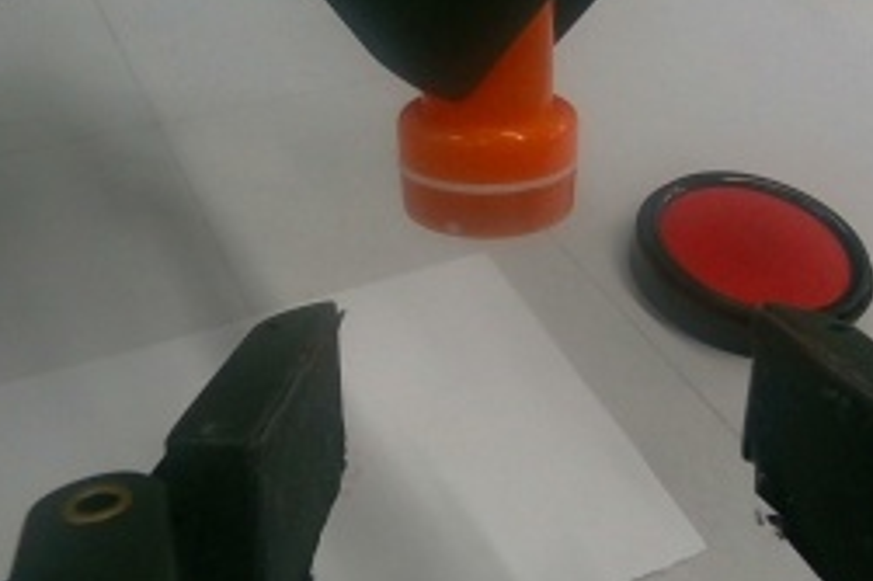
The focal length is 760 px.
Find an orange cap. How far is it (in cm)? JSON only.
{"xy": [488, 147], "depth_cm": 10.4}
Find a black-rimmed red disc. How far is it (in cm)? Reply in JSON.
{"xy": [742, 245], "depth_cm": 21.9}
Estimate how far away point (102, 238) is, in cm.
21.4
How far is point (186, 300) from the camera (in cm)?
20.1
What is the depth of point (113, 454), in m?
0.167
